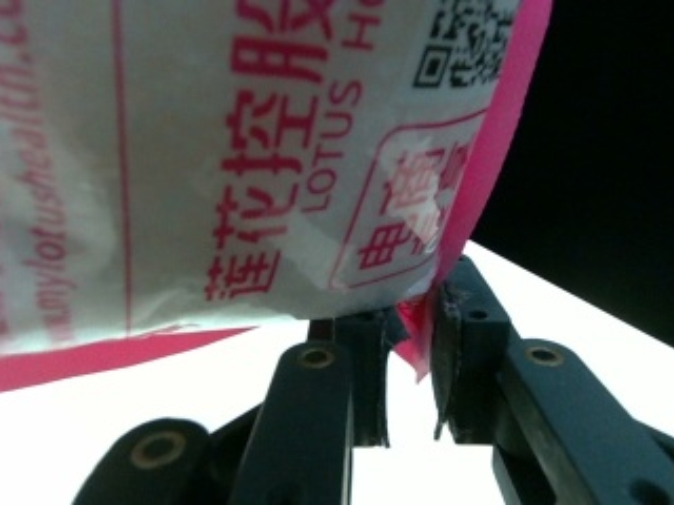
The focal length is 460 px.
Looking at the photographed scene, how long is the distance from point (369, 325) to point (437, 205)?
2.3 centimetres

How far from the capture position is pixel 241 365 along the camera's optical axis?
21.1 centimetres

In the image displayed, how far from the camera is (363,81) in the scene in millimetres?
53

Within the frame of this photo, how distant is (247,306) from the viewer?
0.233ft

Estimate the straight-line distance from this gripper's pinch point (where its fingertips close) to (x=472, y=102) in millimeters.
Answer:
59

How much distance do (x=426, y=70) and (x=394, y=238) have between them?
2.6 cm

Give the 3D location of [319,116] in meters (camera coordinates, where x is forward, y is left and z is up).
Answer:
(0.054, 0.002, 0.016)

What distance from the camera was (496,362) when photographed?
0.242 ft

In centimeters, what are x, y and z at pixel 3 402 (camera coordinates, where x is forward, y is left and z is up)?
(18.7, 13.1, -6.0)

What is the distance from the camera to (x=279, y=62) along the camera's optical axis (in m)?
0.05

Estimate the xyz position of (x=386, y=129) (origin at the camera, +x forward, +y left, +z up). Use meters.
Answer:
(0.058, -0.006, 0.016)

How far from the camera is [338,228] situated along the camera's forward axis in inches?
2.60

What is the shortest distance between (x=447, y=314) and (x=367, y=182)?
2.9 centimetres

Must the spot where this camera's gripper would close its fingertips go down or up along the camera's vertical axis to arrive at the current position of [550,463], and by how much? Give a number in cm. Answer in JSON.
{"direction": "down", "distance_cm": 1.8}

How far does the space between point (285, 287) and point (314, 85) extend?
0.103ft

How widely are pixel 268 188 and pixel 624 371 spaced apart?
24.3 cm

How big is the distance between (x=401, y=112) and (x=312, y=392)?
39 mm

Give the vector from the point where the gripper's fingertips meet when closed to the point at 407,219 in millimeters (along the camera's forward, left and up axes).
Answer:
(-43, 6, 12)

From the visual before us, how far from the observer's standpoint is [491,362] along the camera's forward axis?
74 millimetres

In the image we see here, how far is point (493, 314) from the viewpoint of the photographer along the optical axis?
7.4 cm

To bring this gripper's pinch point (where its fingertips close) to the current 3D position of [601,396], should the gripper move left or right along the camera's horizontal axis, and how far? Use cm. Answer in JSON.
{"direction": "right", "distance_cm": 1.9}

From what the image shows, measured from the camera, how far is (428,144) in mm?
62
